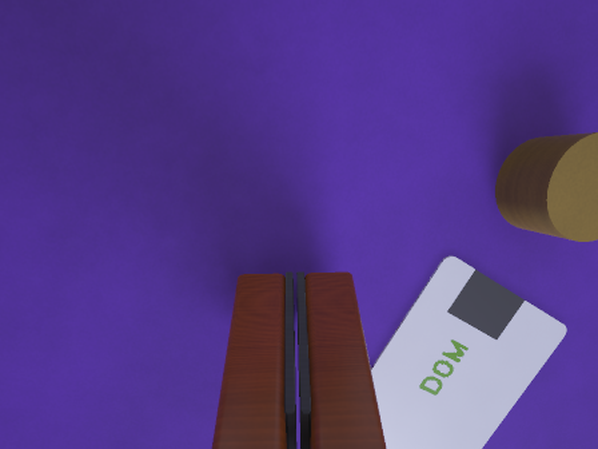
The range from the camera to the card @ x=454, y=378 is 12 cm.
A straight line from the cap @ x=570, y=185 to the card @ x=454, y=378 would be 7 cm long.
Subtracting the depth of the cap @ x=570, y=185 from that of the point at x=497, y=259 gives 2 cm.
